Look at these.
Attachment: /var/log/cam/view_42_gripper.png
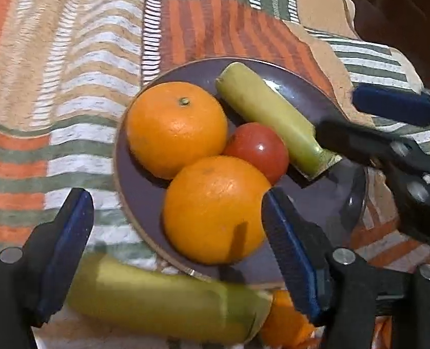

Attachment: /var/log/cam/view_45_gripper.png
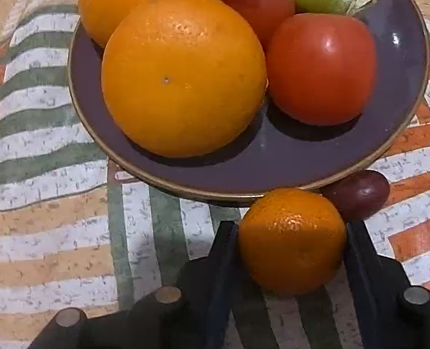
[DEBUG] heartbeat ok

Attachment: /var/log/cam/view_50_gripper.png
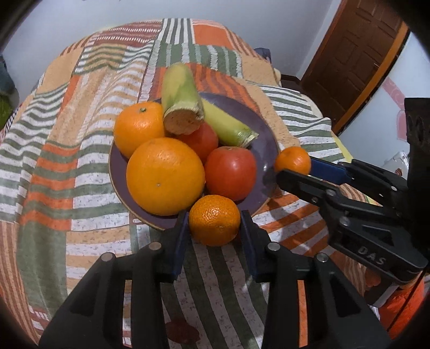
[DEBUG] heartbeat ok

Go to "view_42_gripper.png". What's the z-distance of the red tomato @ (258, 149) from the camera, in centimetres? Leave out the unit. 19.9
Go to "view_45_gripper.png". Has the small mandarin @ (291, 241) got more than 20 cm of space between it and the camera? No
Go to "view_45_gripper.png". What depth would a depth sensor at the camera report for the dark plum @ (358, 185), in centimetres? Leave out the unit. 12.1
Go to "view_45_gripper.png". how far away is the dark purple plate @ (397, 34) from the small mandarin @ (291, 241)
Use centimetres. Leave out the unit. 13.2
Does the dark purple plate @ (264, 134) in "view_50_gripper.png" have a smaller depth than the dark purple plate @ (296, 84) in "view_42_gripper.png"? Yes
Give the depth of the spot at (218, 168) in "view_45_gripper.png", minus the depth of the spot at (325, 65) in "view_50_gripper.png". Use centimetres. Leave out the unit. -113.3
